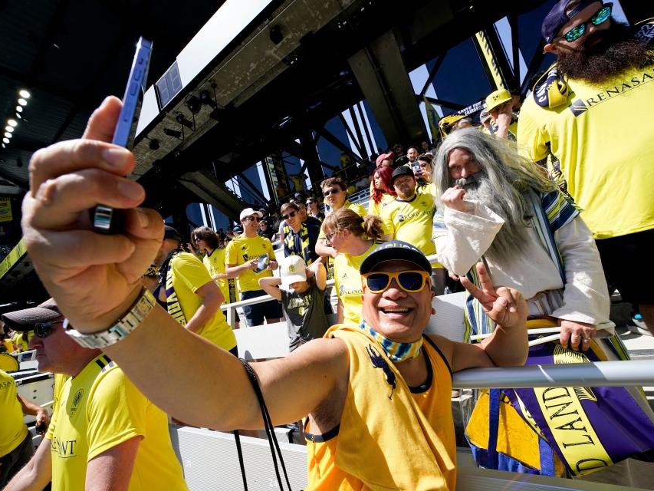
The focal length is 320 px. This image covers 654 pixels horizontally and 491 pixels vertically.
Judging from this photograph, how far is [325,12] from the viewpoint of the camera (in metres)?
8.48

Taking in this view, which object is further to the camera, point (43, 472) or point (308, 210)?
point (308, 210)

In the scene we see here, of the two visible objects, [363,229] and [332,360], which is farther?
[363,229]

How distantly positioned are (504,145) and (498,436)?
4.73 ft

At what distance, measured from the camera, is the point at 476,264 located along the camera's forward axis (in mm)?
1546

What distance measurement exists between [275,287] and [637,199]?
315 centimetres

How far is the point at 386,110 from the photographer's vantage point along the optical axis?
10.7 m

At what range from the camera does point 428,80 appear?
43.0ft

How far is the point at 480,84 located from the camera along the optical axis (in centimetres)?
1284

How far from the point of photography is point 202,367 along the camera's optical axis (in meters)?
0.83

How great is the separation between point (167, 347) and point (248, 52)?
10873 millimetres

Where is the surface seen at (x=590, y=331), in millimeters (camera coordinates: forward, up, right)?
(1378, -358, 1098)

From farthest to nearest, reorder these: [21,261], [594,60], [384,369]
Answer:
[21,261] → [594,60] → [384,369]

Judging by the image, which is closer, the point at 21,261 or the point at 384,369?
the point at 384,369

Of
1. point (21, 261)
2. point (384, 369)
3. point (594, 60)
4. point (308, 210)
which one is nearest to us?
point (384, 369)

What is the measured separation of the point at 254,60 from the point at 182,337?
11012mm

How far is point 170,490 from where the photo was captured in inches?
61.1

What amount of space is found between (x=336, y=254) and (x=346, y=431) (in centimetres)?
230

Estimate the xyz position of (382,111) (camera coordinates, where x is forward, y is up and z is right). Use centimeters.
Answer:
(1071, 445, 184)

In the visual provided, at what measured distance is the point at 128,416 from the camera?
137cm

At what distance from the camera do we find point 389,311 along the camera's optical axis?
4.50ft

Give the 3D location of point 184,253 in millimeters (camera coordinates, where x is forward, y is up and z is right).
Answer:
(2975, -78, -1354)

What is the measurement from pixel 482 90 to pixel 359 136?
5421mm
